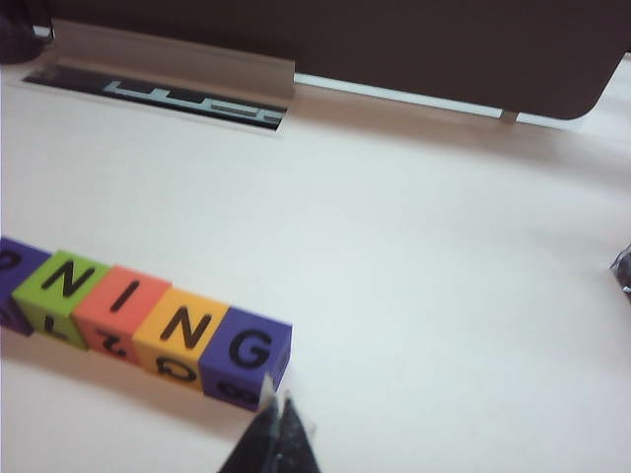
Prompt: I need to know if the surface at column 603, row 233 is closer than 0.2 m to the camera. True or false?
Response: False.

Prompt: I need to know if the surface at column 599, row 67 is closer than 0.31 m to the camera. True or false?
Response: False.

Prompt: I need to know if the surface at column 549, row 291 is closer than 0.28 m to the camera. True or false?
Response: False.

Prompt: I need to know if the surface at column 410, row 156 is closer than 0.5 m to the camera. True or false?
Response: False.

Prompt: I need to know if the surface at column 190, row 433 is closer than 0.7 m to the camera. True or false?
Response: True.

